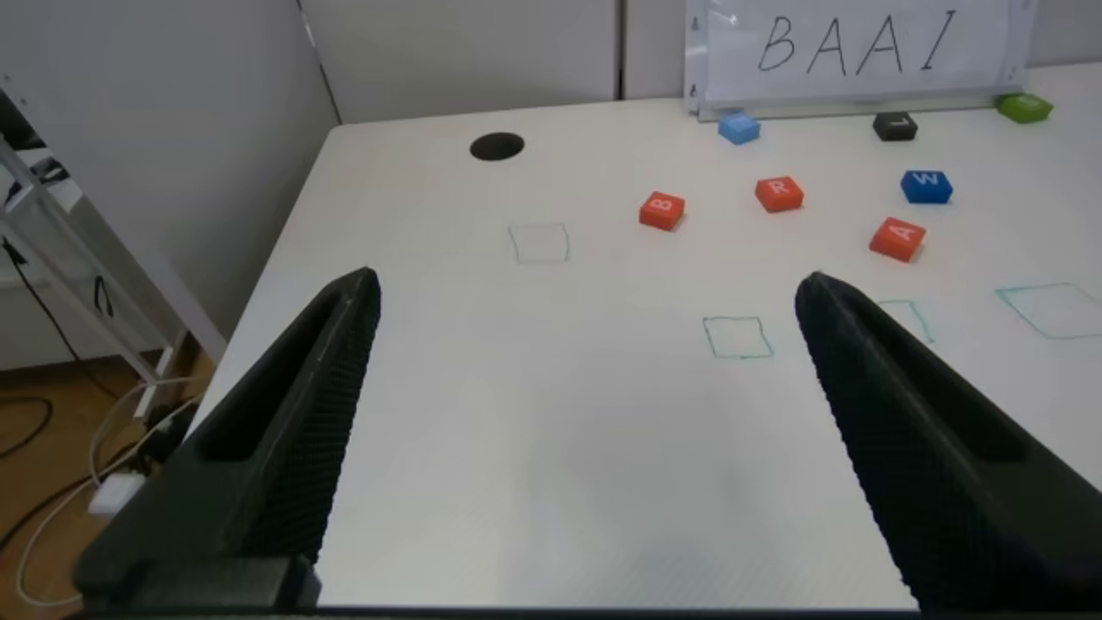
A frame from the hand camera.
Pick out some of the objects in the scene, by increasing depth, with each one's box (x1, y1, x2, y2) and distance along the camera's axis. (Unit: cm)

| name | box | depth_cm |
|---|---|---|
| red letter block | [870, 217, 926, 262] | 42.8 |
| red letter block | [639, 191, 685, 231] | 47.4 |
| blue letter block | [901, 170, 954, 203] | 47.6 |
| red letter block | [756, 176, 804, 212] | 47.8 |
| black letter block | [873, 112, 918, 141] | 54.1 |
| green block | [997, 93, 1054, 124] | 55.1 |
| light blue block | [718, 112, 761, 145] | 55.8 |
| white paper sign | [694, 0, 1033, 107] | 58.1 |
| white power adapter | [88, 474, 146, 518] | 85.3 |

